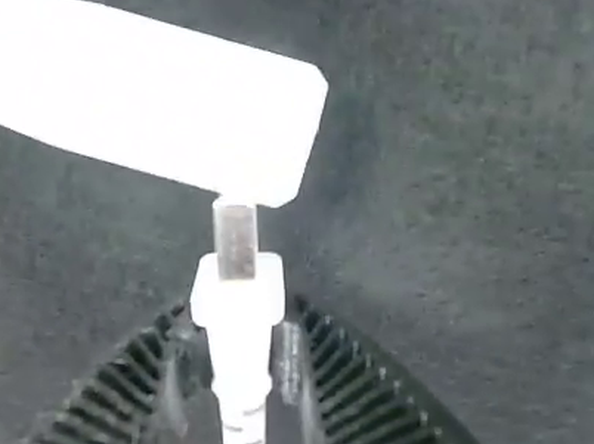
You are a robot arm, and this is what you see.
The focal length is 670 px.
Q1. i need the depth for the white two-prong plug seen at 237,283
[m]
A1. 0.113 m

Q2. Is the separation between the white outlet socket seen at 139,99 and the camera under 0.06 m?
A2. nope

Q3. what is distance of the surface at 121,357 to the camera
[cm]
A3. 10.9 cm

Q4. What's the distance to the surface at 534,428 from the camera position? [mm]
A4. 160 mm

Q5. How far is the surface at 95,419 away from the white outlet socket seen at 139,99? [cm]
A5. 4.6 cm

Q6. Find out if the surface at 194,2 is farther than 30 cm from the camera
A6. nope

